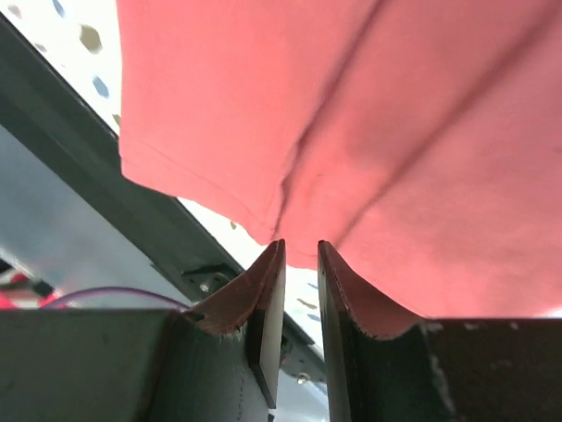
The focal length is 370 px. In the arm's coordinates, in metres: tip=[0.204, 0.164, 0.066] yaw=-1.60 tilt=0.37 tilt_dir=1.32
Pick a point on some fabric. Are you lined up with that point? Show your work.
Fabric: at (400, 121)
Spot straight below the gripper: (344, 158)
Error right in the picture ≈ 0.024 m
Error up in the picture ≈ 0.029 m
Picture right, in the arm's axes = (cos(yaw), sin(yaw)) = (cos(-1.60), sin(-1.60)) = (-0.029, -1.000)
Picture up, in the arm's axes = (-sin(yaw), cos(yaw)) = (1.000, -0.029)
Move = error right × picture right + error up × picture up = 0.024 × (-0.029, -1.000) + 0.029 × (1.000, -0.029) = (0.028, -0.025) m
New position = tip + move = (0.204, 0.164) + (0.028, -0.025) = (0.232, 0.139) m
Length of the move = √(0.028² + (-0.025)²) = 0.038 m
Lined up (within 0.02 m)? 0.038 ≥ 0.02, so no
